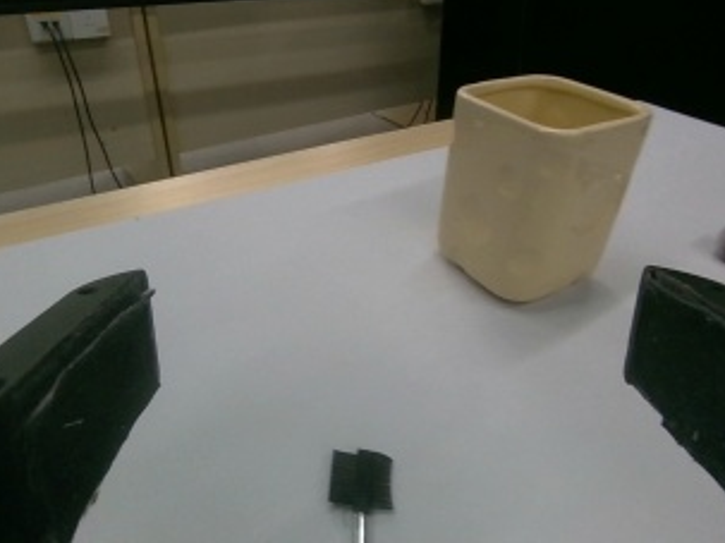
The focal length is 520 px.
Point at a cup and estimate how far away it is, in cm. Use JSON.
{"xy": [549, 132], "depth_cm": 24.1}
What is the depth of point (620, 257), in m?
0.35
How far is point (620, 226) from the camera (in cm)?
38.4
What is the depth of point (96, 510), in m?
0.20
